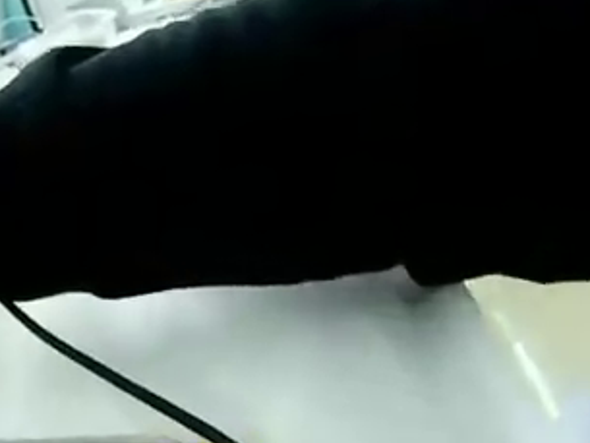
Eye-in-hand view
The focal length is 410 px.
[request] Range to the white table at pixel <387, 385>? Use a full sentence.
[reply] The distance from the camera to the white table at pixel <387, 385> is 148 mm.
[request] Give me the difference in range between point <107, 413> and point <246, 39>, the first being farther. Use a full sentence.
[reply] Seen from the camera, point <107, 413> lies further off than point <246, 39> by about 32 mm.
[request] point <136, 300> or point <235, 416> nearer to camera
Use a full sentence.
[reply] Comparing point <136, 300> and point <235, 416>, the smaller distance from the camera belongs to point <235, 416>.
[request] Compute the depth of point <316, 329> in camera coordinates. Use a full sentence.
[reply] The camera sees point <316, 329> at a depth of 173 mm.
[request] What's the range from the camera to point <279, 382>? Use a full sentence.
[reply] Point <279, 382> appears at a camera distance of 152 mm.
